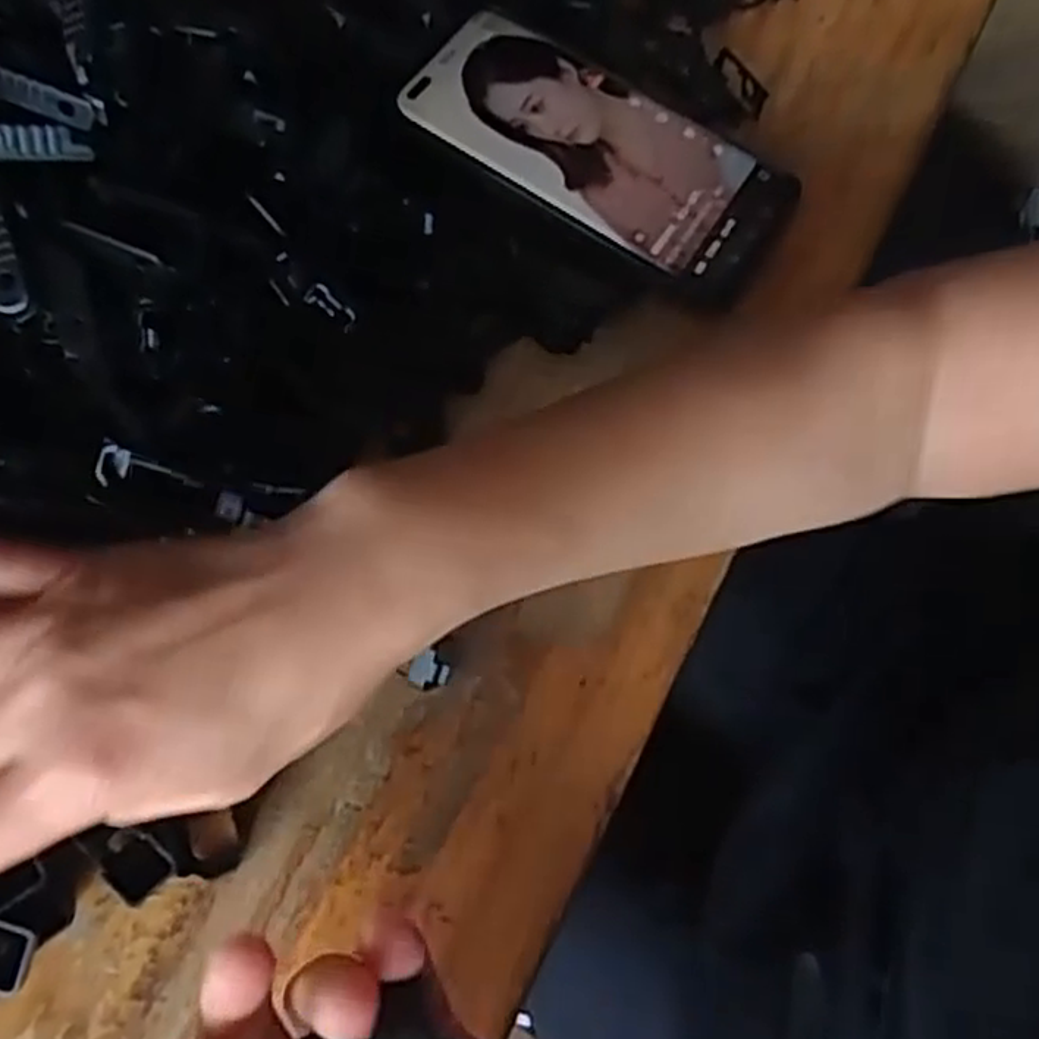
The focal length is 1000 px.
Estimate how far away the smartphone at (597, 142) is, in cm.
41.6
